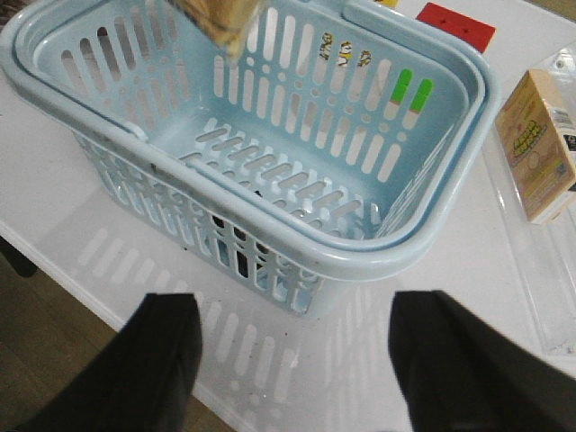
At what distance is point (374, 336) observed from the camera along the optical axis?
1.313ft

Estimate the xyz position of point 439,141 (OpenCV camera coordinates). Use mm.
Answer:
(125, -52, 359)

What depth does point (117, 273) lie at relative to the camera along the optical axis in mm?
408

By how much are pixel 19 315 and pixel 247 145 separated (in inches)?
40.11

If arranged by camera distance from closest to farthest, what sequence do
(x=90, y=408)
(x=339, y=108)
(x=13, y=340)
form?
(x=90, y=408) → (x=339, y=108) → (x=13, y=340)

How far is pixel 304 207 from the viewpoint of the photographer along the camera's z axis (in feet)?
1.508

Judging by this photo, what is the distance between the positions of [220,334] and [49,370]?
95.1 cm

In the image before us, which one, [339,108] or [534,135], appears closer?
[339,108]

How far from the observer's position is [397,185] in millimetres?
441

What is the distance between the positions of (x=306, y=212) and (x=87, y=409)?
38.8 centimetres

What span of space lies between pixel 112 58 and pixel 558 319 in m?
0.476

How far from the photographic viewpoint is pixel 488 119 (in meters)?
0.302

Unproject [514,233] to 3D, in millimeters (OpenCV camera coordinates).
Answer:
(247, 30, 481)

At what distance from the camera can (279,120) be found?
497 millimetres

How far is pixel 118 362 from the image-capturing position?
0.273ft

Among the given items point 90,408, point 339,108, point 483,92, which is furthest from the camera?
point 339,108

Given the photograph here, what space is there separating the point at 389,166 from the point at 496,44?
1.179 feet

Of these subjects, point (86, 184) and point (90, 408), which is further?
point (86, 184)

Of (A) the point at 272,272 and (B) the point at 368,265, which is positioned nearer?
(B) the point at 368,265

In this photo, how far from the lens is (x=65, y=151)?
479 mm

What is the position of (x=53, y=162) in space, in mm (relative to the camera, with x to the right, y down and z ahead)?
(-243, -45, 469)

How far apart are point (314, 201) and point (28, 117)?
333mm

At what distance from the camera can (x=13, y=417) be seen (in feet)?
3.435
